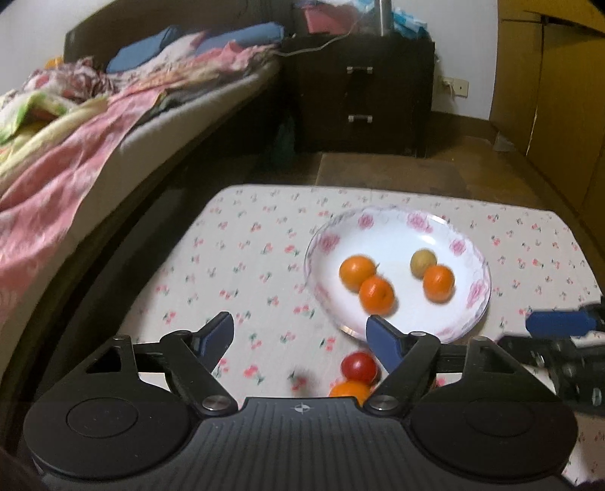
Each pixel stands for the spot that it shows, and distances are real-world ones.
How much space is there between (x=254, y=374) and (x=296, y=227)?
196mm

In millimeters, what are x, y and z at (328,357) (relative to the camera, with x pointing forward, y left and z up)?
(229, -23, -88)

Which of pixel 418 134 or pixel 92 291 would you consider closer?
pixel 92 291

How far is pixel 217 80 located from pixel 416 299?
56.9 cm

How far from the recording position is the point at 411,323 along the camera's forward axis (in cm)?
24.0

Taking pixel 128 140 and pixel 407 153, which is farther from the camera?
pixel 407 153

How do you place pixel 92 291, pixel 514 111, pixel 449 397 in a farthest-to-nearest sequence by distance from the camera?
pixel 514 111
pixel 92 291
pixel 449 397

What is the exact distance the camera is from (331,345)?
23.7cm

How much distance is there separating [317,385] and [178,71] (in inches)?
25.51

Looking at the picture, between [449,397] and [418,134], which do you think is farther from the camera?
[418,134]

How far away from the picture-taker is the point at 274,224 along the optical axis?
36.7cm

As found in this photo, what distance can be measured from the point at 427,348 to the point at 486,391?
32 millimetres

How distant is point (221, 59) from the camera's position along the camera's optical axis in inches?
24.15

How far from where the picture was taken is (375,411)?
58 millimetres

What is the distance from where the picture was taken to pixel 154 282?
30.0 cm

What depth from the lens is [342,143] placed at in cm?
106.8

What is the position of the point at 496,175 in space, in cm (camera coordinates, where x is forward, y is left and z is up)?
(95.7, -82.5, 33.3)

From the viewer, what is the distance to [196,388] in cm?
6.6

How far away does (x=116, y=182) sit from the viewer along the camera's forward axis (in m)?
0.27

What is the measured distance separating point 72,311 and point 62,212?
3.83 inches

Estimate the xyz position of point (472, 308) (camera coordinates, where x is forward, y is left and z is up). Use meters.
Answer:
(0.220, -0.154, -0.049)

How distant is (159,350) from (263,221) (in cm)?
29.9

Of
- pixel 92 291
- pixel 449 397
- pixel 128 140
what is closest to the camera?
pixel 449 397
